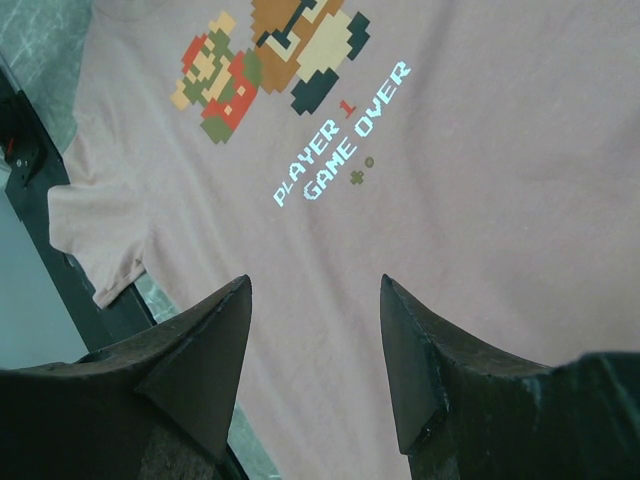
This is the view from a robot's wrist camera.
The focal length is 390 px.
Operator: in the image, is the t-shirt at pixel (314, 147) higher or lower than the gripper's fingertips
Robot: higher
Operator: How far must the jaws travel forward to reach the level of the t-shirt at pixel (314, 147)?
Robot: 162 mm
